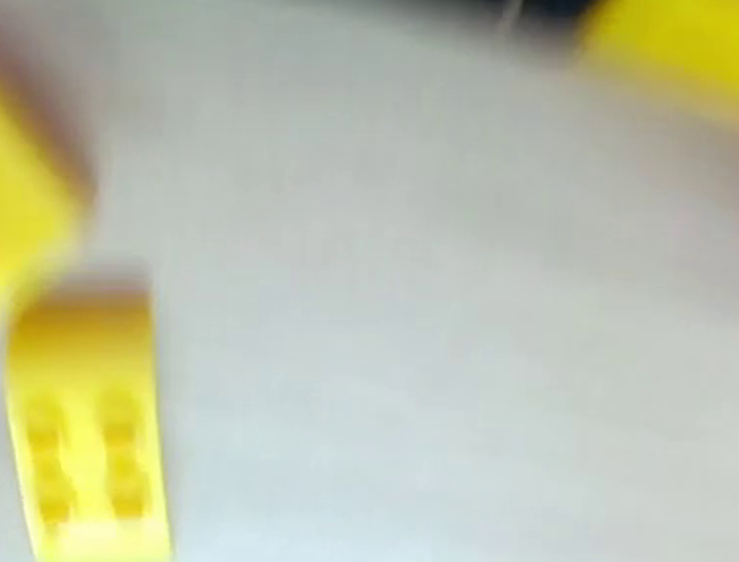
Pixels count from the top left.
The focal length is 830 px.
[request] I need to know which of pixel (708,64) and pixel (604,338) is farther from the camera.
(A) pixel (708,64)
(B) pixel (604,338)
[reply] B
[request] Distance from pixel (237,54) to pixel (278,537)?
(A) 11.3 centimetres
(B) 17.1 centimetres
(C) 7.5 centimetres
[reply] A
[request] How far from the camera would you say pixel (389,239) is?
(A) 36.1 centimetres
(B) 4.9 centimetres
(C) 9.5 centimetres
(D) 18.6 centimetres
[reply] D
